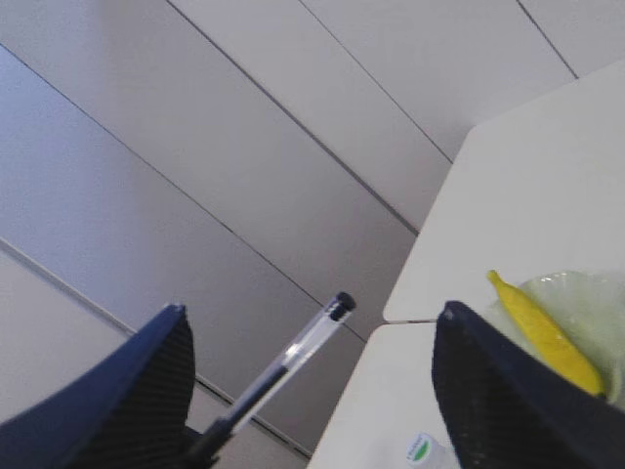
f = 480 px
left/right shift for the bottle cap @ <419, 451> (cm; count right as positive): +10.3
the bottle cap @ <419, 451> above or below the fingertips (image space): below
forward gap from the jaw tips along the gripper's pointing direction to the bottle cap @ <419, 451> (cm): 21.2
